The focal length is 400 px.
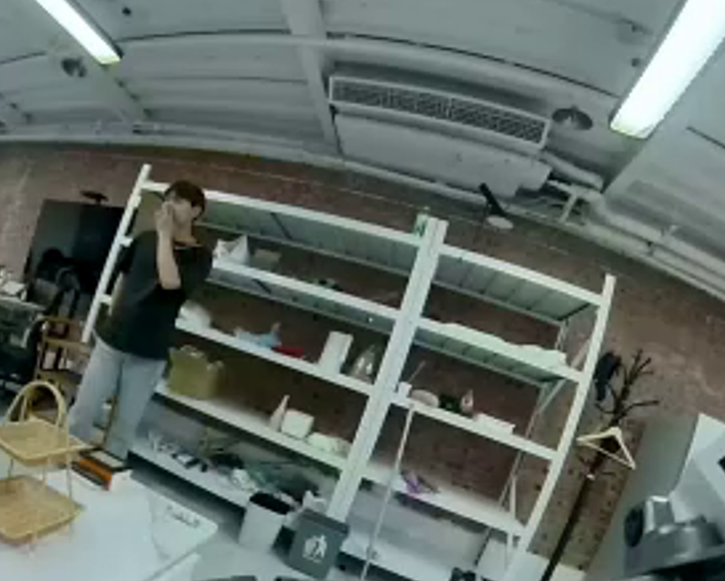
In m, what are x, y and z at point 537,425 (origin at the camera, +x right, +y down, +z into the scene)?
(1.160, 0.823, 2.491)

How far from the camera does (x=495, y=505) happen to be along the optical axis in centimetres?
223.2

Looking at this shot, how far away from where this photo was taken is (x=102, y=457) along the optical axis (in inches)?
38.72

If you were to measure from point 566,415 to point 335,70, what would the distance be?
260.3 cm

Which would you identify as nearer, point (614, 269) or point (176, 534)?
point (176, 534)

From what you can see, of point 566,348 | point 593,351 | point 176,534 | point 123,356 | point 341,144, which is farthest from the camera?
point 341,144

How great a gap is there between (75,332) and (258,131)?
7.765 ft

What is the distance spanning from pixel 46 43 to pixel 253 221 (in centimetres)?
240.6

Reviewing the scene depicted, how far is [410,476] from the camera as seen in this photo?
6.398 ft

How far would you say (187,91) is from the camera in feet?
10.373

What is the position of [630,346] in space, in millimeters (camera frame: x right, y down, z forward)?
(1863, 305, 2645)

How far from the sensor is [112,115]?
3542mm

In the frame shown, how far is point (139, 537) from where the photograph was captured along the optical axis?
772 mm

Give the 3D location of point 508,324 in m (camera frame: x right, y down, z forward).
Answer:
(0.980, 0.208, 2.723)

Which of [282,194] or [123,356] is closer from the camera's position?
[123,356]

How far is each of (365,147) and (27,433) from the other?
2653 mm

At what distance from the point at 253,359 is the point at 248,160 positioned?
65.13 inches

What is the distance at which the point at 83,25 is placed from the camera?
1.893 m

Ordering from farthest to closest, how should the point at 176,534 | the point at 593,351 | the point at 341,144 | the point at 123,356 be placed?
the point at 341,144 > the point at 593,351 > the point at 123,356 > the point at 176,534

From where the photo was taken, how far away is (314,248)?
2897mm

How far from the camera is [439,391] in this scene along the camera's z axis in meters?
2.619

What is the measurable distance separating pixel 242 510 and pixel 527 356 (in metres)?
1.843

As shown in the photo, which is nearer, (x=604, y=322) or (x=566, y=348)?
(x=604, y=322)
